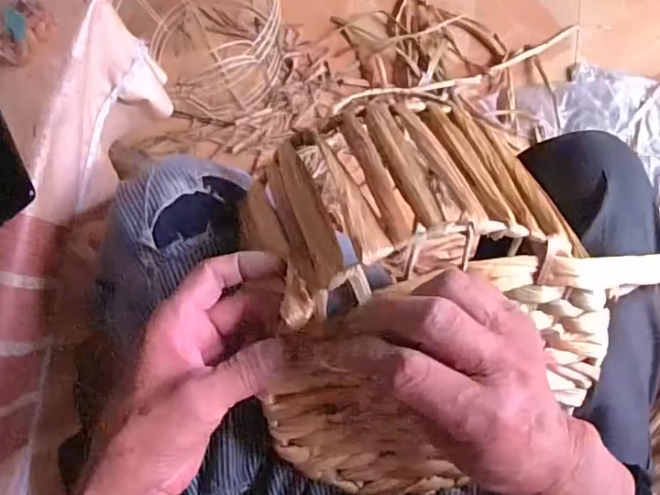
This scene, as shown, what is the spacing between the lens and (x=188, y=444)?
268 mm

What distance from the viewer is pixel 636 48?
861 mm

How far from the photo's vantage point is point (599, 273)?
0.320 m

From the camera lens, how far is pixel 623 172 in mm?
411

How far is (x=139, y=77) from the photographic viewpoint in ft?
1.865

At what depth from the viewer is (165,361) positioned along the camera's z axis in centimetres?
28.3

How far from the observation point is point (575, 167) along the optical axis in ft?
1.386

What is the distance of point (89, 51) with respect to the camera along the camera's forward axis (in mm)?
490

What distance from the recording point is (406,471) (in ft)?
1.235
